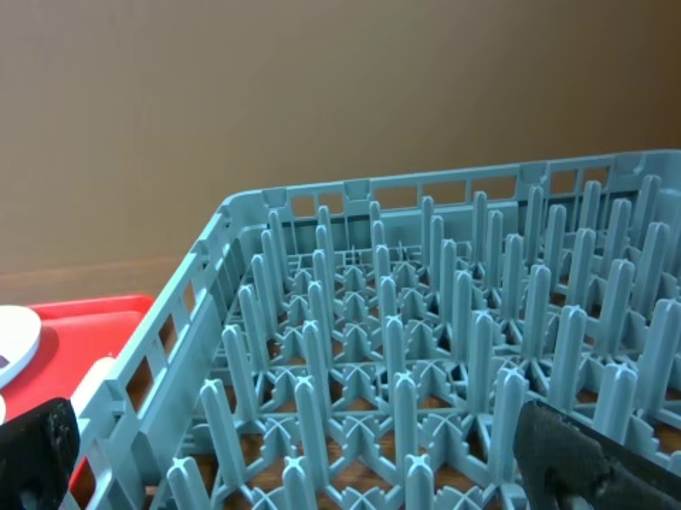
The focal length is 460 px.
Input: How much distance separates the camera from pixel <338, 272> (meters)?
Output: 0.517 meters
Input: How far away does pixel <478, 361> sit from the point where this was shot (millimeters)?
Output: 299 millimeters
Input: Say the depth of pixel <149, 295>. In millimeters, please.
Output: 533 millimeters
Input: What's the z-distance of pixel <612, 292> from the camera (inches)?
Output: 13.7 inches
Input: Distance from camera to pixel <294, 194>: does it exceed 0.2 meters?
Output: yes
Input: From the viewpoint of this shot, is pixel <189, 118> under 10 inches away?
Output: no
